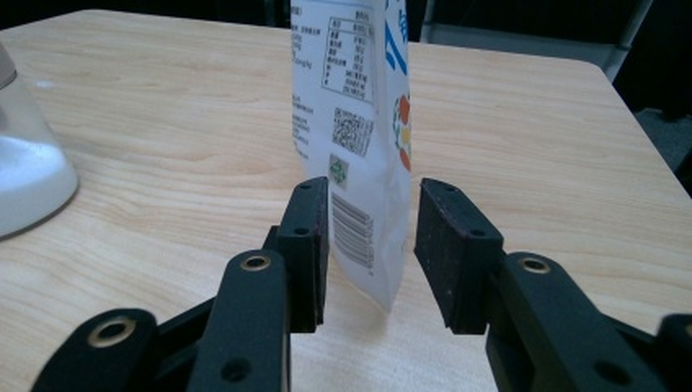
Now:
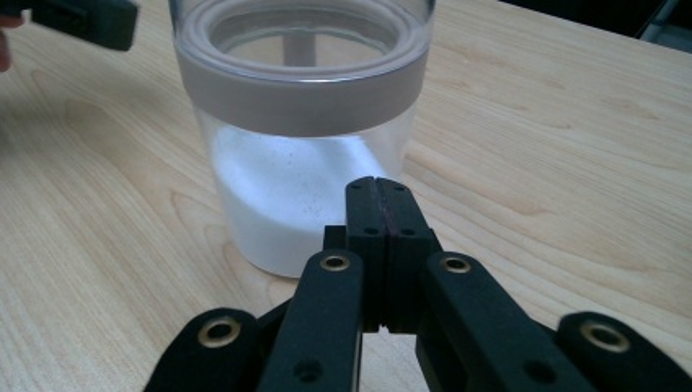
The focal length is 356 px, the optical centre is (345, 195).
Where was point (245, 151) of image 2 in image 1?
out of view
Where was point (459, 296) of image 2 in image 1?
on the gripper
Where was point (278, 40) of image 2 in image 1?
out of view
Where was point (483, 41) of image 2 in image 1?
[215, 56]
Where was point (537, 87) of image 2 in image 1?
[245, 79]
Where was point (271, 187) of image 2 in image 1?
out of view
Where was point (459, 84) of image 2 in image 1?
[181, 89]
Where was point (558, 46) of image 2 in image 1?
[277, 48]
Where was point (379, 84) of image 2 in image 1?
out of view
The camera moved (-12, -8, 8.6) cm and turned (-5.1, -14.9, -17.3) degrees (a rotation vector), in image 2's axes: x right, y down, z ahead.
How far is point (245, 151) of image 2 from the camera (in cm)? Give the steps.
In image 1: out of view, so can't triangulate
Depth: about 10.5 cm
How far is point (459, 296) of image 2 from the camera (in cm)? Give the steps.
In image 1: it moves with the camera, so can't triangulate
Depth: about 6.3 cm
